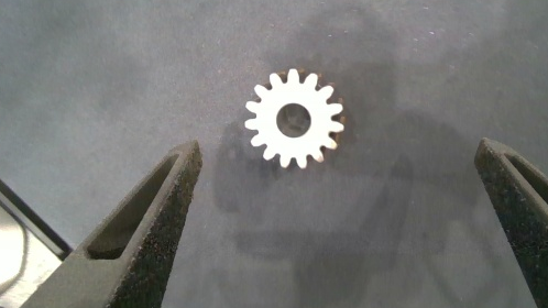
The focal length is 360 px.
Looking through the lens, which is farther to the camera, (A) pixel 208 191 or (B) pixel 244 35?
(A) pixel 208 191

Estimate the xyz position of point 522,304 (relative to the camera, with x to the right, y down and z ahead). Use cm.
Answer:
(13.1, 8.0, 17.5)

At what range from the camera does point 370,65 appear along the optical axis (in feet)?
0.531

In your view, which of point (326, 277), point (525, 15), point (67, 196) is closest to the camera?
point (525, 15)

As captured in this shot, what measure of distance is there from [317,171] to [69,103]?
135mm

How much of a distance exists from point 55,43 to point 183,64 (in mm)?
67

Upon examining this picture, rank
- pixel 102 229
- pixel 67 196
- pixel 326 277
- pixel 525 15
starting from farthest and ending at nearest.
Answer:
pixel 67 196 → pixel 326 277 → pixel 525 15 → pixel 102 229

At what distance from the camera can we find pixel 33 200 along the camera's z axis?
0.220 m

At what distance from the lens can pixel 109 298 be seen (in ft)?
0.228

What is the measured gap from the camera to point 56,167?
0.211m

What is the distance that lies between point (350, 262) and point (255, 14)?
134 millimetres

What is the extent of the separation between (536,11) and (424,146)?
0.072 meters

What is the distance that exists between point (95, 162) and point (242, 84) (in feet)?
0.314

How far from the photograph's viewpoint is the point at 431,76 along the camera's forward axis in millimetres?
157

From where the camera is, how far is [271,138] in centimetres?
15.5

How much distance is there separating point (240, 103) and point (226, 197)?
5.1 cm

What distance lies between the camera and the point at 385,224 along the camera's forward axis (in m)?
0.180

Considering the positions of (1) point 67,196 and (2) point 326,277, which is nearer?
(2) point 326,277

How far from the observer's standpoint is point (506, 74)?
0.493ft

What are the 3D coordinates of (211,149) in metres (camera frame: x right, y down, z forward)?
(-0.032, -0.002, 0.189)

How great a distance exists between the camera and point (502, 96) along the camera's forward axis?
0.501 ft

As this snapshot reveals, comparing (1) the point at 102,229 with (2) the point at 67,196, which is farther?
(2) the point at 67,196

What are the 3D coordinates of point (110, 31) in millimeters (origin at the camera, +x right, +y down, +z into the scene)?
(-79, -60, 183)
